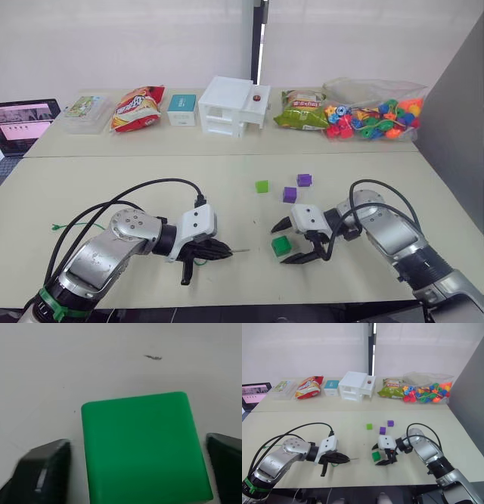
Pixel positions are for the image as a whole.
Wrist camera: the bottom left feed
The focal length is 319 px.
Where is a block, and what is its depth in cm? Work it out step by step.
Location: (142, 452)
Endpoints: (86, 467), (202, 453)
Apparent size = √((202 − 86)² + (467 − 453)²) = 117 px
True size ≈ 3.0 cm
Distance = focal length × true size ÷ apparent size = 319 × 3.0 ÷ 117 = 8.2 cm
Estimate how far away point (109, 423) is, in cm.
8.7
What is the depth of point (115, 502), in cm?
7.8
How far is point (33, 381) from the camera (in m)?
0.11
